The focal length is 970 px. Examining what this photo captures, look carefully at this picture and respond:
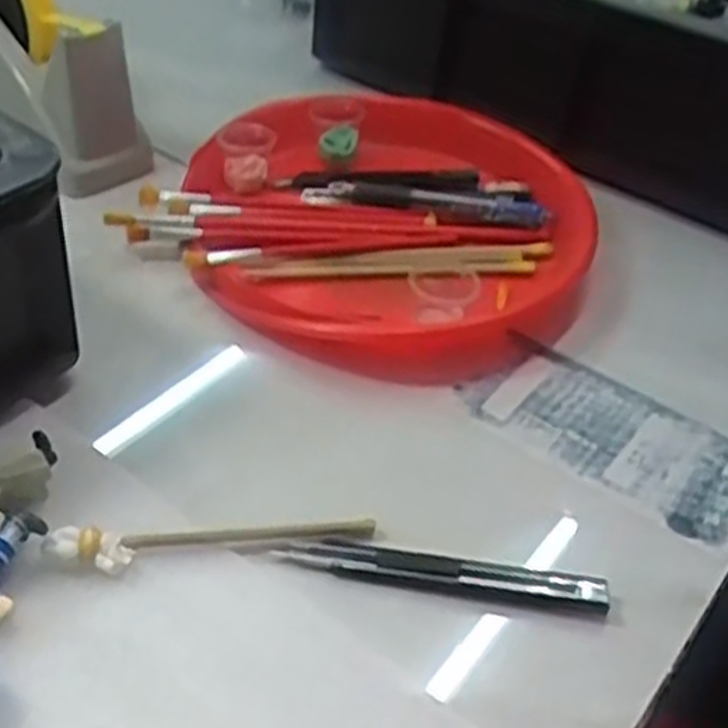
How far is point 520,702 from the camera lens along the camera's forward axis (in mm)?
381

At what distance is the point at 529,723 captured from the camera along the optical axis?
14.77 inches

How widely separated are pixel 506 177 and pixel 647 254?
103 mm

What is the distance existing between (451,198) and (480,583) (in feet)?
0.930

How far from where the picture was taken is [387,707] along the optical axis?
0.371 metres

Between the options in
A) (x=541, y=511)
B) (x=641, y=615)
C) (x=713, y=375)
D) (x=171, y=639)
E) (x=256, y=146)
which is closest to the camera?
(x=171, y=639)

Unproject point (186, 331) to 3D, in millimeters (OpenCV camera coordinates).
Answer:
(-100, -19, 546)

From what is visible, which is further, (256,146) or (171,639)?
(256,146)

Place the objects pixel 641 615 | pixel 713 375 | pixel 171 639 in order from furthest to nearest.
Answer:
pixel 713 375 → pixel 641 615 → pixel 171 639

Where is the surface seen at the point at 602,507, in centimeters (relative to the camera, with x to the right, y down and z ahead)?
(11.2, 6.8, 46.5)

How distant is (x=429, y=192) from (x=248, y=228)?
11.7cm

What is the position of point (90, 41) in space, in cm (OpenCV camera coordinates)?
(-16.4, -19.4, 57.6)

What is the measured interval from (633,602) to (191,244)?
1.026 ft

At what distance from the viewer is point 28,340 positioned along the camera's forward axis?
0.469m

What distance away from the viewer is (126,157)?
2.085ft

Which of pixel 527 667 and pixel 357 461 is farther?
pixel 357 461

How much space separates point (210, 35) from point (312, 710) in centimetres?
74.4

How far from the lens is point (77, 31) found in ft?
1.876

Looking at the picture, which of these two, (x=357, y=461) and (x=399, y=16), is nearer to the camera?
(x=357, y=461)

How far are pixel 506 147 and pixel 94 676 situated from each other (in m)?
0.433

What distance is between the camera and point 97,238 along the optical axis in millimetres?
560

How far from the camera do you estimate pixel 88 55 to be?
581mm

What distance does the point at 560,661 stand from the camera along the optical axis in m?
0.397
